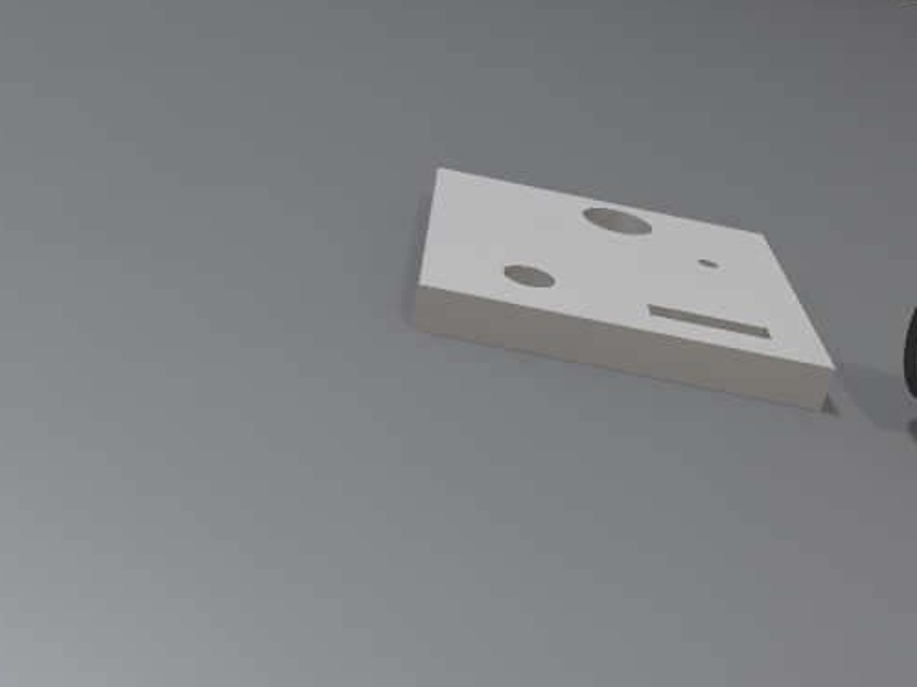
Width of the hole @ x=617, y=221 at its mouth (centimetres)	2.2
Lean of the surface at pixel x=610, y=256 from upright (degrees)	90
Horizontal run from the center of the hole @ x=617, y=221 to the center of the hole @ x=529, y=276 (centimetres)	6.9
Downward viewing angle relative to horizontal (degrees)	24
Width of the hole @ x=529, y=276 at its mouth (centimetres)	1.4
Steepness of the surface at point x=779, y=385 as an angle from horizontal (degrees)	90
